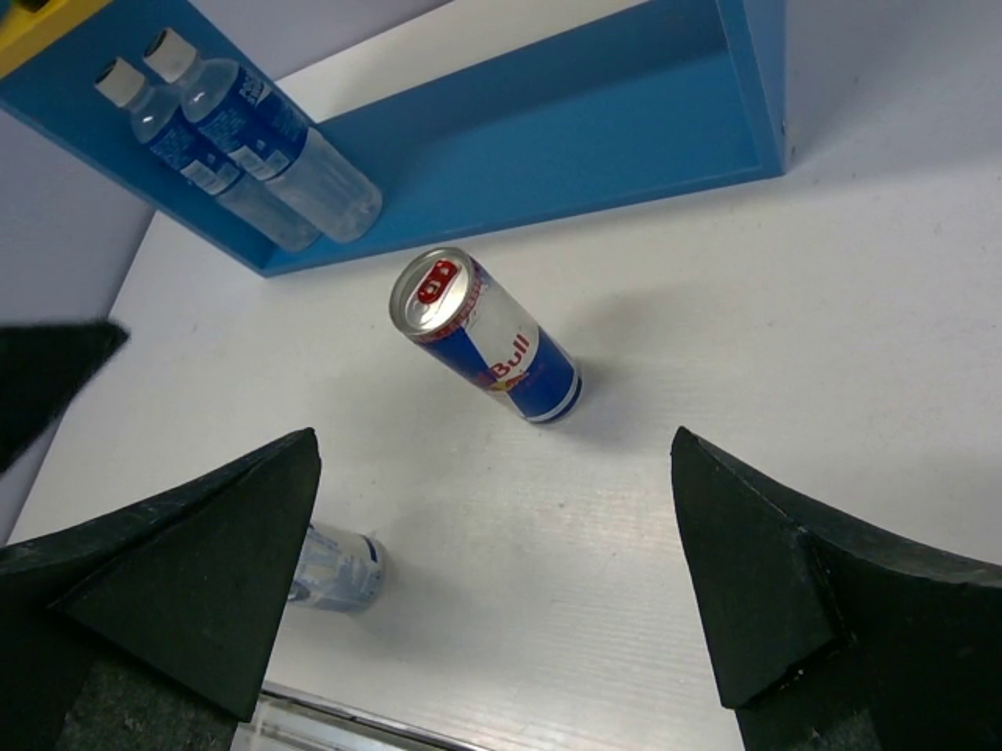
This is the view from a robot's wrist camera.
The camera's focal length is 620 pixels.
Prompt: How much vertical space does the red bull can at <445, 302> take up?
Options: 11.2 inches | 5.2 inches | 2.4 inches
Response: 5.2 inches

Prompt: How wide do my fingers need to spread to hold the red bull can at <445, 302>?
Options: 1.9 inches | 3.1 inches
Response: 1.9 inches

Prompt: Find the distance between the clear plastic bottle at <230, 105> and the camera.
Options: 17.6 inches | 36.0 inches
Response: 17.6 inches

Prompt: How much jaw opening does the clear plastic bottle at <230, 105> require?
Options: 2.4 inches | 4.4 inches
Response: 2.4 inches

